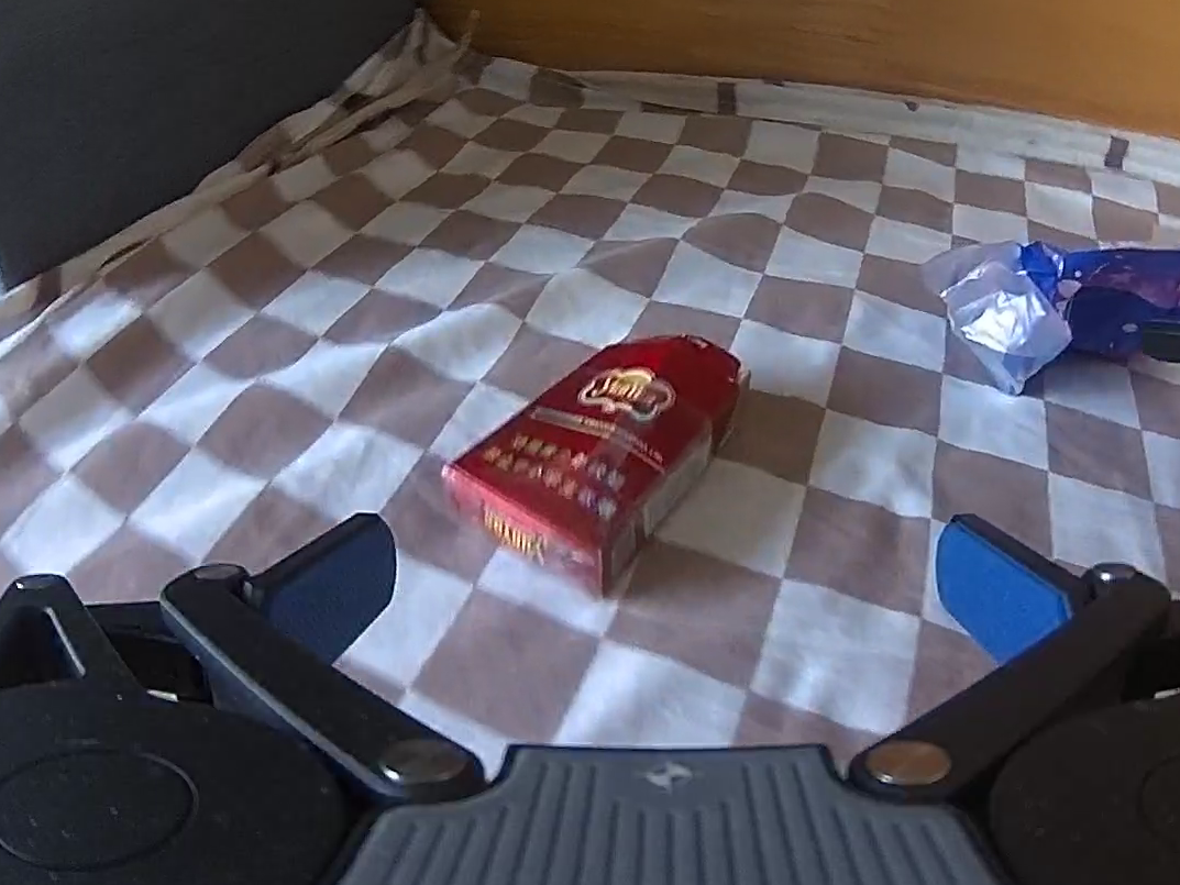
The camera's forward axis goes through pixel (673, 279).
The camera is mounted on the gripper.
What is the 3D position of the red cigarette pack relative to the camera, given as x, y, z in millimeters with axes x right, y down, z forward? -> (-18, 35, 220)
